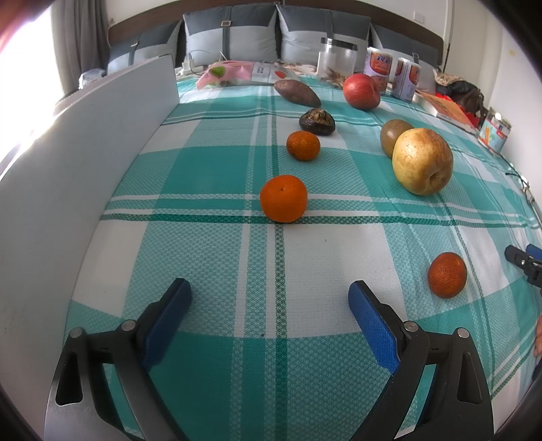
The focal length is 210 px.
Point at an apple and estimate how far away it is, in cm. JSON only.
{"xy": [422, 159], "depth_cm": 13.1}
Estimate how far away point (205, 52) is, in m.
0.830
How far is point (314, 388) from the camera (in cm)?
8.1
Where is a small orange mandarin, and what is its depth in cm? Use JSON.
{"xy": [283, 196], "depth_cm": 13.2}
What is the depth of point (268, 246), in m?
0.134
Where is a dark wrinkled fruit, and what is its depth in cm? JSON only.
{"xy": [317, 121], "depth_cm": 20.9}
